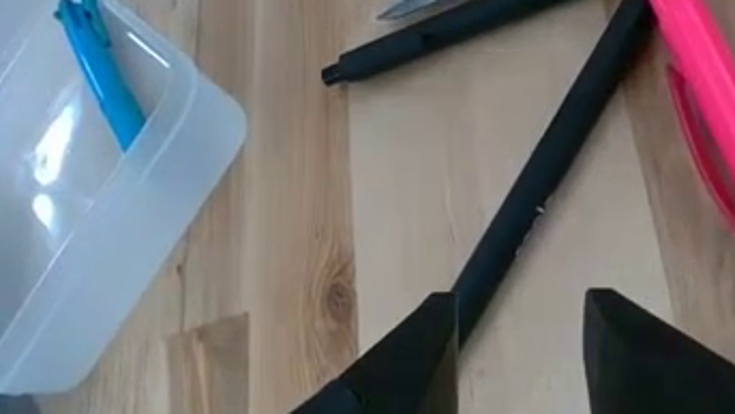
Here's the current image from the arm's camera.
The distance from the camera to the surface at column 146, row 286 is 26 centimeters.
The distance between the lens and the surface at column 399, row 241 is 20 centimeters.
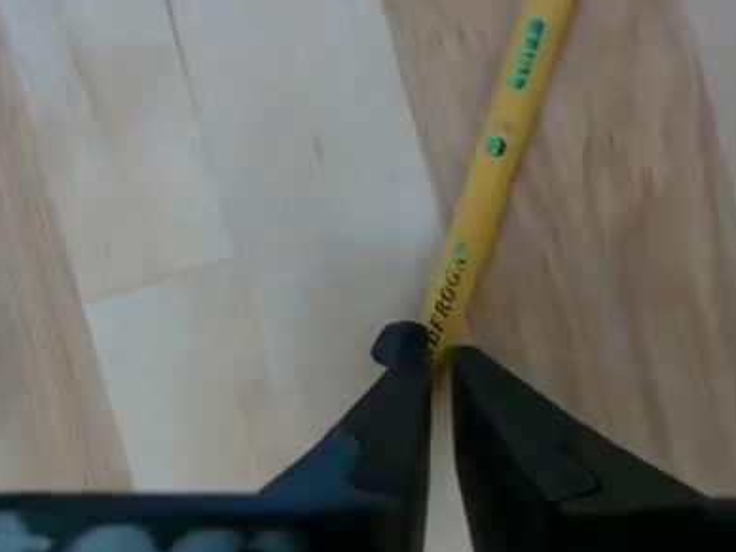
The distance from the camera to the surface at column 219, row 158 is 12 centimeters.
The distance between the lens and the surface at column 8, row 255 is 15 centimeters.
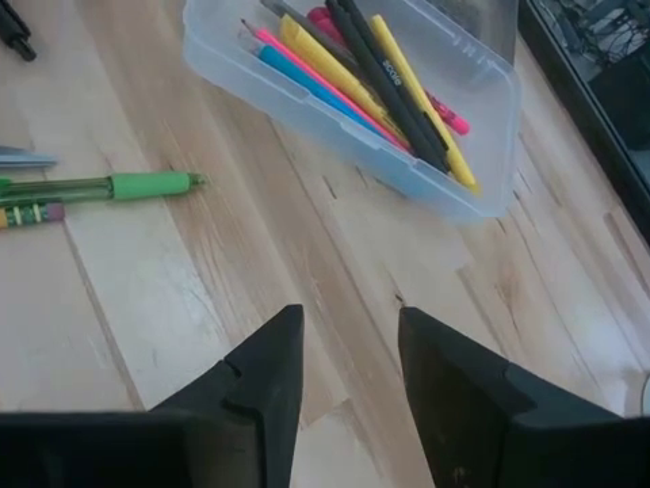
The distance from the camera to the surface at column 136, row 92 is 22 centimeters.
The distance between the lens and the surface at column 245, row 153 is 24 centimeters.
